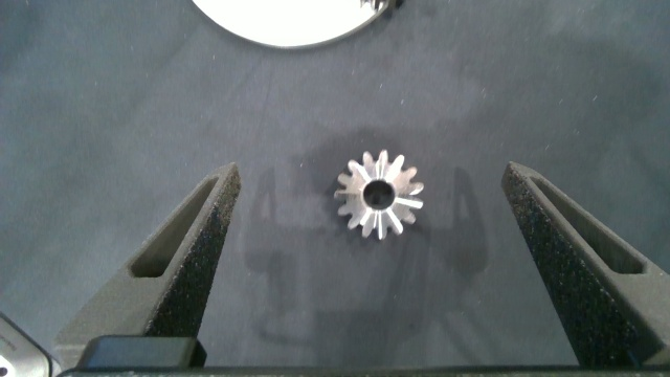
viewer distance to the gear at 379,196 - 16.5cm
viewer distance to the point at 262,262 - 19.3cm
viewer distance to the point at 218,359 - 19.9cm
